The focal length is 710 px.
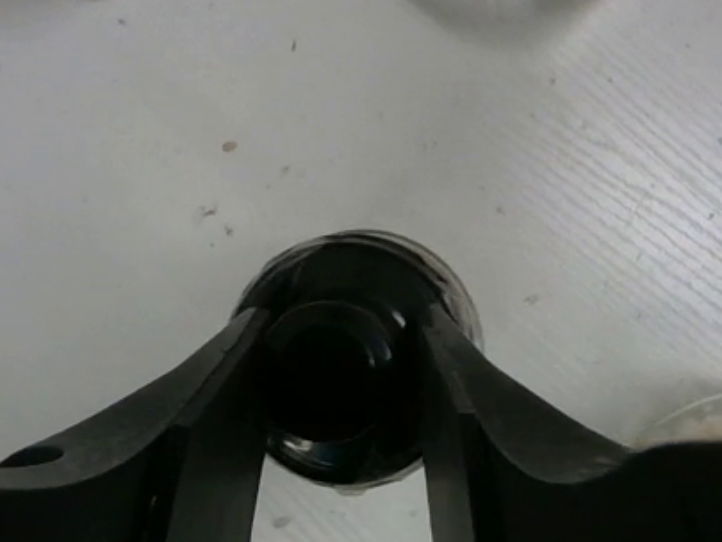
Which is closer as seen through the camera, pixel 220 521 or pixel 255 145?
pixel 220 521

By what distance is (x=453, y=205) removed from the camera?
10.35 inches

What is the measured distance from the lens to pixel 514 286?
259 mm

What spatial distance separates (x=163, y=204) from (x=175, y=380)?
0.185 m

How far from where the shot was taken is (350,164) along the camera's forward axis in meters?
0.268

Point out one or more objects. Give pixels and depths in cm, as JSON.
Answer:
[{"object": "black cap", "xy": [330, 371], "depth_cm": 13.4}]

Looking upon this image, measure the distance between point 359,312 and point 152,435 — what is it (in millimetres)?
59

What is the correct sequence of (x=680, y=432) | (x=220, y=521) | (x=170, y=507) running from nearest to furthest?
(x=170, y=507), (x=220, y=521), (x=680, y=432)

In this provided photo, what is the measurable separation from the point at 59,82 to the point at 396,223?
14.9 centimetres

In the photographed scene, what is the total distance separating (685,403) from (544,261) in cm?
7.0

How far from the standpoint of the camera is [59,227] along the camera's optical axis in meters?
0.281

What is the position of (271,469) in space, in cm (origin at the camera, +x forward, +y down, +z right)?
(26.8, 7.4, -3.3)

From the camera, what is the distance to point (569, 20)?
26.0 cm

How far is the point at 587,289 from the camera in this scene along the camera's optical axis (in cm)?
25.6

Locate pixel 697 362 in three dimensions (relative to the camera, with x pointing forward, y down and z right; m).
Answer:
(0.251, 0.033, 0.120)

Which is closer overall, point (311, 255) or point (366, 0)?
point (311, 255)

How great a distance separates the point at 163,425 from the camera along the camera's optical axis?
3.39 inches

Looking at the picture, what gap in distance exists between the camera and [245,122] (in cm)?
27.3
